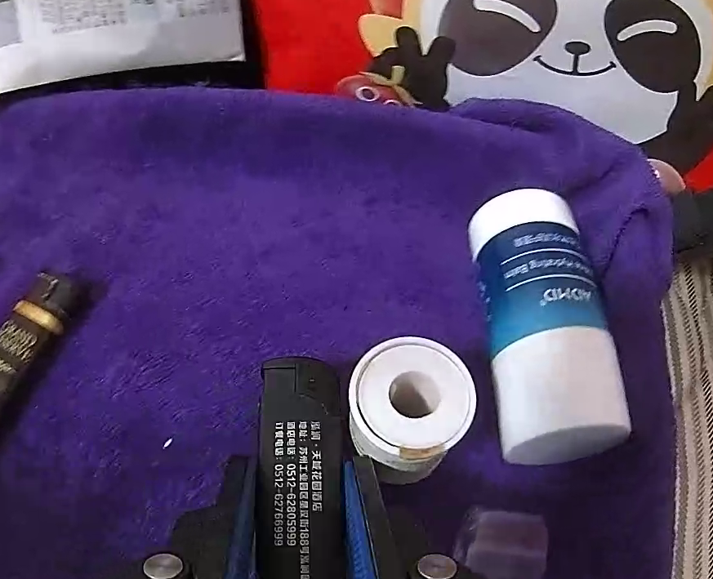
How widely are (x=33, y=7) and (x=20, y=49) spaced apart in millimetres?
20

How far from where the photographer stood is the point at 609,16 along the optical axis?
0.132m

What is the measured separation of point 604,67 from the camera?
0.147m

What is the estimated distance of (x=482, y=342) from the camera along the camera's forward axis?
6.06 inches

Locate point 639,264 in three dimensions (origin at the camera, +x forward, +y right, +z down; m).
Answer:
(0.139, 0.088, -0.010)

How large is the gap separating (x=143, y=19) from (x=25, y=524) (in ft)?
0.594

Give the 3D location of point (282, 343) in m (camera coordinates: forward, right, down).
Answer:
(0.153, -0.023, 0.016)

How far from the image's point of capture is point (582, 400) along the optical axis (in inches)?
4.31

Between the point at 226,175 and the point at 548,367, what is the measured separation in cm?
13.4

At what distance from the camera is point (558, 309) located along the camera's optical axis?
123 mm

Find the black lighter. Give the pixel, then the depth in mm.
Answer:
[300,507], 108 mm

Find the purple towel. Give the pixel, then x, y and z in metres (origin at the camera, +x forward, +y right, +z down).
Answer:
[208, 213], at (0.181, -0.054, -0.029)

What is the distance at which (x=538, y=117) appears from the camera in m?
0.161

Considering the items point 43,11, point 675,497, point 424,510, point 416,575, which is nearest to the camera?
point 416,575

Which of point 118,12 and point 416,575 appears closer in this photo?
point 416,575

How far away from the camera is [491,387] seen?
0.145 meters

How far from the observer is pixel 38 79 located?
0.557 feet

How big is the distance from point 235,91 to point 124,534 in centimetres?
15.5

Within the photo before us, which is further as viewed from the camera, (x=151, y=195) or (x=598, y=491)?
(x=151, y=195)
